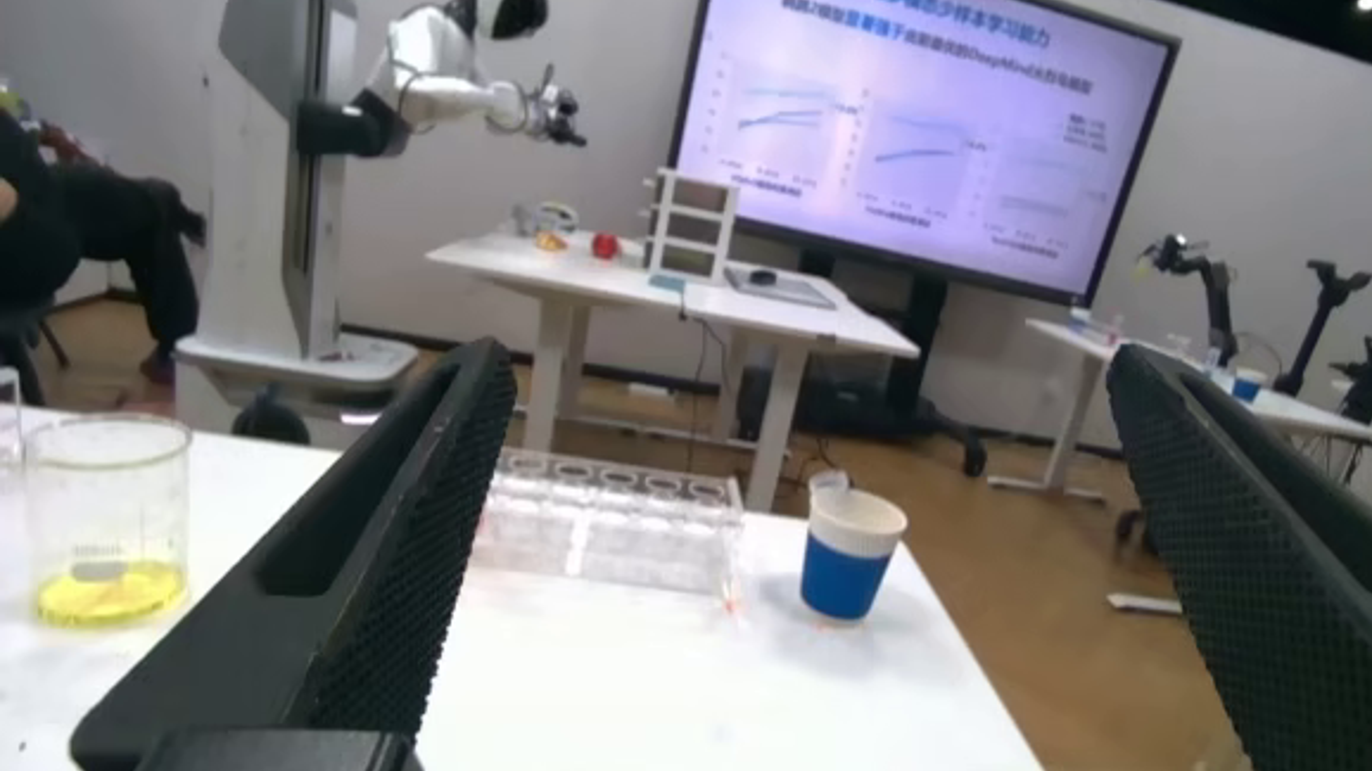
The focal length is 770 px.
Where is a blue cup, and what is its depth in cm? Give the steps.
Location: (858, 523)
Edge pixels: (844, 620), (862, 491)
Apparent size = √((862 − 844)² + (620 − 491)²) = 130 px
Actual size ≈ 10.7 cm
Depth = focal length × actual size / apparent size = 770 × 10.7 / 130 = 63.4 cm
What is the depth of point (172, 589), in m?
0.474
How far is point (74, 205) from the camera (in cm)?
210.6
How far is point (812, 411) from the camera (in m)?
3.464
